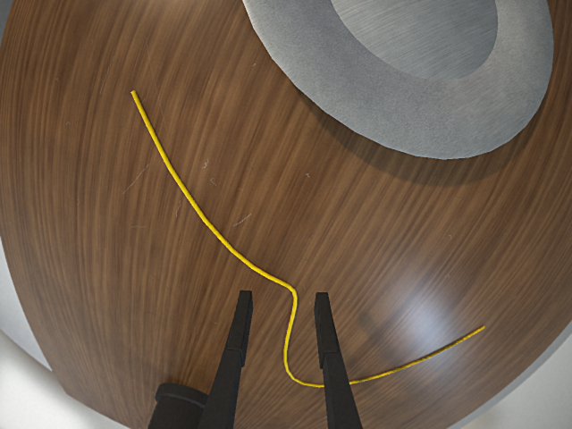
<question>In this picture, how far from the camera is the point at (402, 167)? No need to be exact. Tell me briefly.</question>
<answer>Estimated at 15 cm.</answer>
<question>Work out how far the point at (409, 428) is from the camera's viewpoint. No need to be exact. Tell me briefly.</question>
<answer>Depth: 34 cm.</answer>
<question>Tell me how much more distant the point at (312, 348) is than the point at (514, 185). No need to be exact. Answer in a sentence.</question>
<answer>The gap is 7 cm.</answer>
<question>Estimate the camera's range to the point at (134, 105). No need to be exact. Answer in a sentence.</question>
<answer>The point at (134, 105) sits about 14 cm away.</answer>
